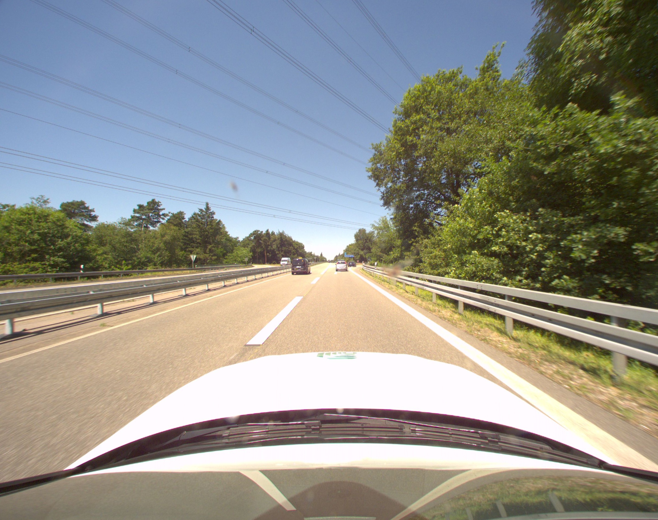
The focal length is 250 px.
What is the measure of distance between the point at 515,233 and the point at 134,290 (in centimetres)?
1157

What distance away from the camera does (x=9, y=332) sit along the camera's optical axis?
524cm

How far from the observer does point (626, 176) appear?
4562 millimetres

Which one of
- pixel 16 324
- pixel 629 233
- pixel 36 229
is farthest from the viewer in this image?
pixel 36 229

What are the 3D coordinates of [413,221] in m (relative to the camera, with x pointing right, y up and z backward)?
(6.88, 3.15, -21.29)

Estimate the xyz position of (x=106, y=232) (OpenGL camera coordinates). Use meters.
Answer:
(-42.85, 4.84, -46.42)

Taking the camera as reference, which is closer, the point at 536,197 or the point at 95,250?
the point at 536,197

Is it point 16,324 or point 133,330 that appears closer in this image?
point 133,330

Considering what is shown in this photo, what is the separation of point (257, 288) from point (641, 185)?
14.3 m

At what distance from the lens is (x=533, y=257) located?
18.9 feet

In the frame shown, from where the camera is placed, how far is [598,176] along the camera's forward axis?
615 cm

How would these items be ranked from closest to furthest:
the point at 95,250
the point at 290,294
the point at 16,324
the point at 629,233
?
1. the point at 629,233
2. the point at 16,324
3. the point at 290,294
4. the point at 95,250

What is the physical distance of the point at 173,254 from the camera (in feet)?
205

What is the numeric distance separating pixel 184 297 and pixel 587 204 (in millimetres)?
13766

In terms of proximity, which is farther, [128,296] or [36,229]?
[36,229]

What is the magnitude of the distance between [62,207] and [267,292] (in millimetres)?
65630

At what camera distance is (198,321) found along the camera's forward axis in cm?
645

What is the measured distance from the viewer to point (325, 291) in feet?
40.3

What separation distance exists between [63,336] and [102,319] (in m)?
1.52

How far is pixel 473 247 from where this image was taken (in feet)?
31.8

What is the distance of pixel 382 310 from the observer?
7.41m

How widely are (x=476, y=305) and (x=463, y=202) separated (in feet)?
17.2

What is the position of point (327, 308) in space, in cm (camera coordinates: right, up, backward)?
(-21, -156, -789)
